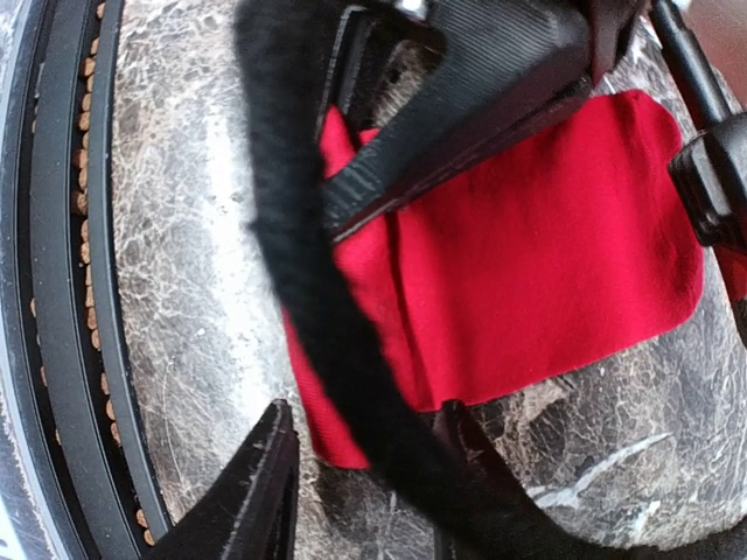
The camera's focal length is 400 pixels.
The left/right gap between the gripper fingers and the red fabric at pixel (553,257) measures 0.053 m right.
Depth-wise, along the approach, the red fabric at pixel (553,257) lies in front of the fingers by 0.041 m.
